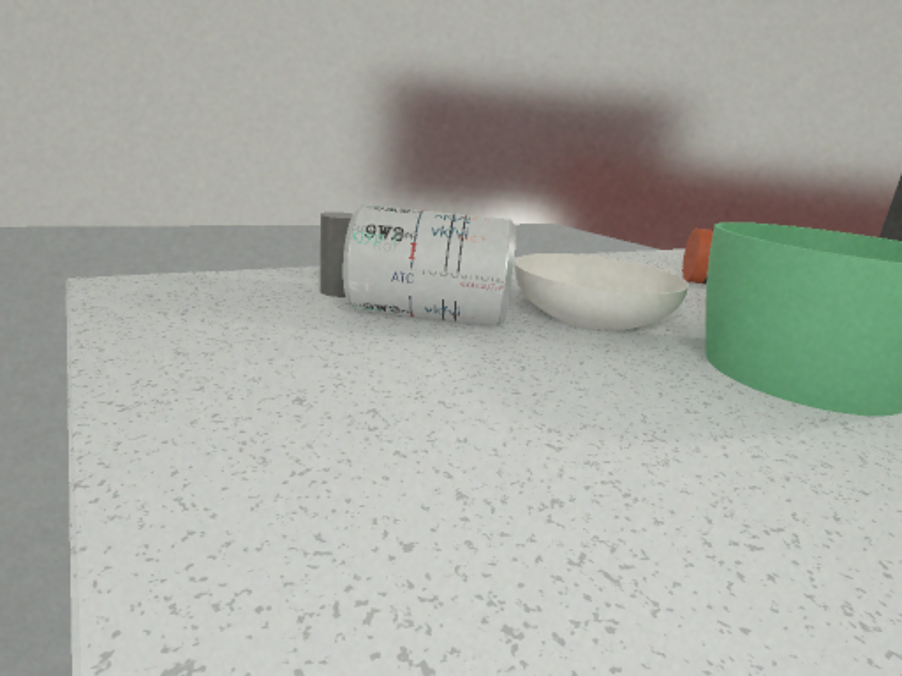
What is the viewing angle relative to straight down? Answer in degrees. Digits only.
70

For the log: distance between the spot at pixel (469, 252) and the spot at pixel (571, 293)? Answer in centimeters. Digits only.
8

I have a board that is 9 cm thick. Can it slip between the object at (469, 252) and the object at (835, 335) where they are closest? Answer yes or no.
yes

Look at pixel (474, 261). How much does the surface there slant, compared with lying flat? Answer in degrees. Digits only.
69

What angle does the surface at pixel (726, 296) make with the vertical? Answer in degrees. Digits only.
9

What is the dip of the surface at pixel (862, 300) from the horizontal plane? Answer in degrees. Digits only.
84

